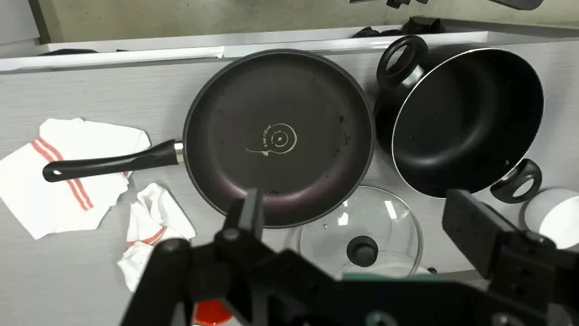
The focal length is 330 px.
Suppose someone rolled the handle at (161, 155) directly at the black knob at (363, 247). Would it head toward the right or left of the photo?
[1] left [2] right
2

If the black knob stays put and the handle is nudged so they separate, which way is the handle nudged, left or right, as the camera sees it?
[1] left [2] right
1

